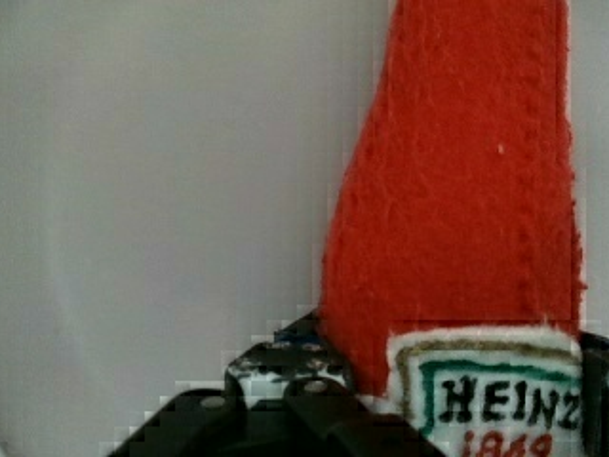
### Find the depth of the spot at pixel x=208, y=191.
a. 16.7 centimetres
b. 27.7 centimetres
a.

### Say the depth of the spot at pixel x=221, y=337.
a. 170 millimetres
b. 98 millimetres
a.

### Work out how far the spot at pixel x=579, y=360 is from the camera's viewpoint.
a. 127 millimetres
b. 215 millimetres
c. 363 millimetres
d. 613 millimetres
a.

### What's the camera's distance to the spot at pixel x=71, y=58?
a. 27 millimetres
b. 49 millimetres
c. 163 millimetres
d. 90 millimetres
c.

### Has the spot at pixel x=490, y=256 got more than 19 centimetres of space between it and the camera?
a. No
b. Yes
a.

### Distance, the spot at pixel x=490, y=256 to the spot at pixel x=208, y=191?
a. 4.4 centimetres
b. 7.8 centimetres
b.

